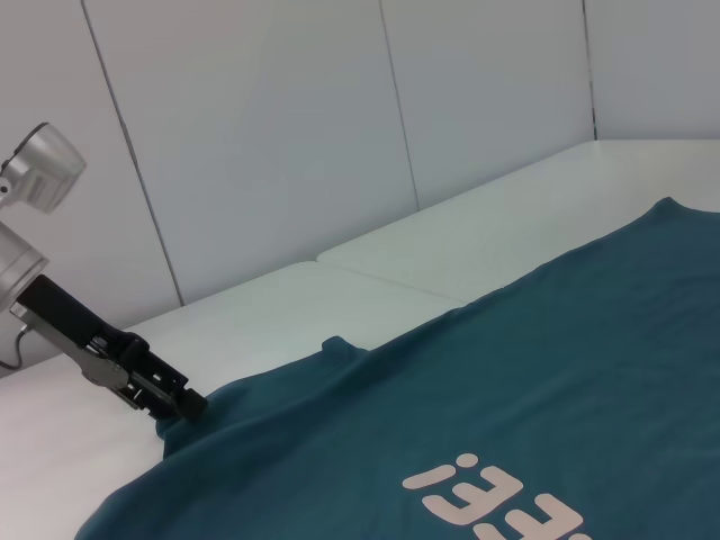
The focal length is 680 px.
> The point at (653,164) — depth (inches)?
39.4
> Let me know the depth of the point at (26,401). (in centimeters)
67.9
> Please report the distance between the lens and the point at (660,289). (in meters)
0.611
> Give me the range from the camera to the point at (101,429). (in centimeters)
59.1
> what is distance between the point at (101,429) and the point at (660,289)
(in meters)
0.504
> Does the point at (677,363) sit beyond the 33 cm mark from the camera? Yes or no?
yes
